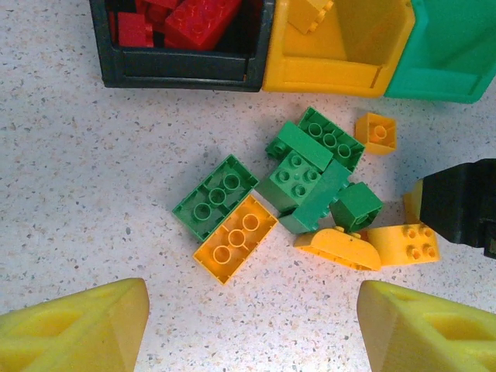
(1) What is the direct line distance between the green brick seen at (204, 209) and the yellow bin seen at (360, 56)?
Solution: approximately 0.214 m
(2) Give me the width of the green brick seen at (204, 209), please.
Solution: approximately 0.030 m
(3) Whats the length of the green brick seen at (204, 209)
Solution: approximately 0.062 m
